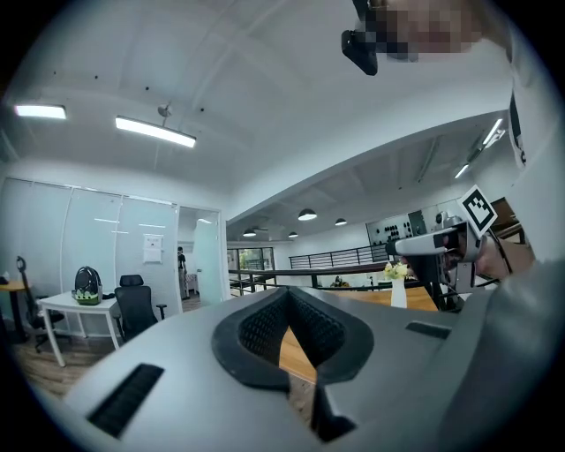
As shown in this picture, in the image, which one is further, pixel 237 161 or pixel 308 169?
pixel 237 161

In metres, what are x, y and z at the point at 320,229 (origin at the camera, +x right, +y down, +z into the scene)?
(2.023, 0.276, 7.086)

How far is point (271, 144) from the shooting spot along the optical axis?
2190 mm

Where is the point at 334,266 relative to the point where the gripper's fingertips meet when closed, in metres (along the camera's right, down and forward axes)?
(2.798, 2.303, 6.856)

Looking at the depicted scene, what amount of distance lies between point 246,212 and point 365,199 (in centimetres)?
589.2

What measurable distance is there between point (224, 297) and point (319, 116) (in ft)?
12.11

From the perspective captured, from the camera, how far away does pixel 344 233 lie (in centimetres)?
677.8

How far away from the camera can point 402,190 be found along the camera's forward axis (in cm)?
485.0

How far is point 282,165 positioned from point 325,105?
3.650 feet

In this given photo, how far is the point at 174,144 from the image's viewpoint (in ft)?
6.62

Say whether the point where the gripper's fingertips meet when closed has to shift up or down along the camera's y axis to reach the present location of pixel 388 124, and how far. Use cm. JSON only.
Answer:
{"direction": "up", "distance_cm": 110.0}

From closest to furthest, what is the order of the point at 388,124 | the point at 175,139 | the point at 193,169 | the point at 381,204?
the point at 388,124, the point at 175,139, the point at 193,169, the point at 381,204

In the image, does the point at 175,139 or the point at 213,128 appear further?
the point at 213,128

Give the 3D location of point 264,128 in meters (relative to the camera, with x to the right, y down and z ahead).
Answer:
(-0.391, -1.932, 2.329)

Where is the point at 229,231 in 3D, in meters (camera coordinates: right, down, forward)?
(-2.433, 0.344, 5.655)

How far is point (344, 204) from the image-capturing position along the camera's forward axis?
6485mm

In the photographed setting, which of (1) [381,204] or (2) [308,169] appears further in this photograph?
(1) [381,204]

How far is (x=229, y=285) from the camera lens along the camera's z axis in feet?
8.73

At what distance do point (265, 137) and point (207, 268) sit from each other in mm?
3183

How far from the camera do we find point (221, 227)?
2867mm

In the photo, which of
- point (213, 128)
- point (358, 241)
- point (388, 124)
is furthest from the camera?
point (358, 241)

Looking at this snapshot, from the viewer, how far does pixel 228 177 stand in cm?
322.4

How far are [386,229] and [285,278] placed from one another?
671.4cm

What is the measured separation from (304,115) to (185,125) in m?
2.15

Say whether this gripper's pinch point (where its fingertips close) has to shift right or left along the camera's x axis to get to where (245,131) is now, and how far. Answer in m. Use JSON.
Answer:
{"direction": "left", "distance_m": 0.786}

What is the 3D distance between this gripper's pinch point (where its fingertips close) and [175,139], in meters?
2.23

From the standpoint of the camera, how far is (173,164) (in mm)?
2222
